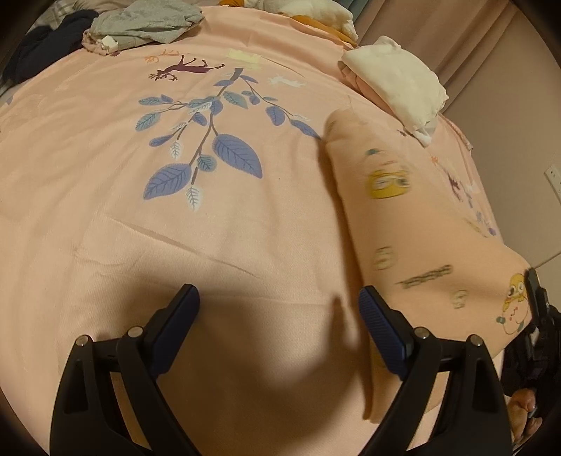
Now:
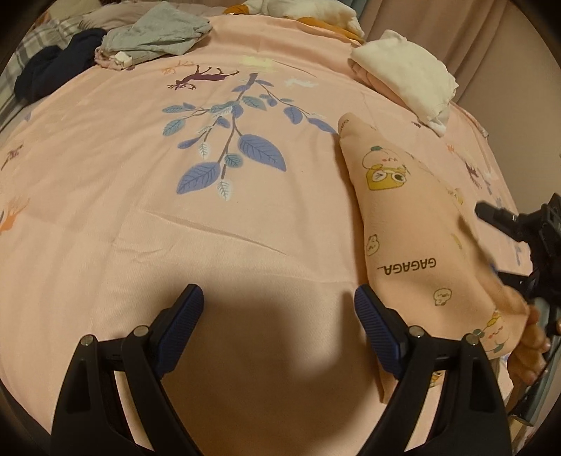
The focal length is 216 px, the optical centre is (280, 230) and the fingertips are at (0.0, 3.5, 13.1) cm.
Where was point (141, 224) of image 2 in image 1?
[104, 233]
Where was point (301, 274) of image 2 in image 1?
[269, 296]
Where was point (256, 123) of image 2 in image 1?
[235, 122]
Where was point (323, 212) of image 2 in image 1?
[300, 226]
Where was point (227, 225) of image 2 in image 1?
[194, 239]
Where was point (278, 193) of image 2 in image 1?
[251, 203]
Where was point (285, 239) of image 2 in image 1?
[254, 258]
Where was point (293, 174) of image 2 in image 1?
[269, 182]
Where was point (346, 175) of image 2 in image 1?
[332, 183]
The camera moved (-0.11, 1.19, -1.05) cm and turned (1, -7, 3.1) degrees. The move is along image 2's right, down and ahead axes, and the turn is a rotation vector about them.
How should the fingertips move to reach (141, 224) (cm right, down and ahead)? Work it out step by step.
In image 1: (104, 233)
Lens distortion: too large to triangulate
Estimated depth ≈ 11.5 cm
Right of the camera ≈ -8.7 cm
Down from the camera ≈ -0.3 cm
From the fingertips = (right, down, depth) - fingertips = (-8.7, -0.3, 11.5) - (0.0, 3.5, 13.1) = (-8.7, -3.8, -1.6) cm
Between the fingers? no
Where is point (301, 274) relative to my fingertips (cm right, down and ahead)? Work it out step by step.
In image 1: (269, 296)
Lens distortion: small
Corrected for the turn = (269, 296) rotated by (-1, 7, -3.1) degrees = (299, 300)
Disparity in y = 300 - 274 = 26 px
Pixels from centre = 300 - 230 = 70 px
Depth = (focal length * move down - pixels from centre * move ahead) / disparity = (216 * 1.19 - 70 * (-1.05)) / 26 = (257.04 - (-73.5)) / 26 = 330.54 / 26 = 12.7 cm
Right of the camera = (x - centre x) * depth / focal length = (301 - 280) * 12.7 / 216 = 1.2 cm
Down from the camera = (y - centre y) * depth / focal length = (274 - 230) * 12.7 / 216 = 2.6 cm
From the fingertips = (right, down, depth) - fingertips = (1.2, 2.6, 12.7) - (0.0, 3.5, 13.1) = (1.2, -0.9, -0.4) cm
Between the fingers? yes
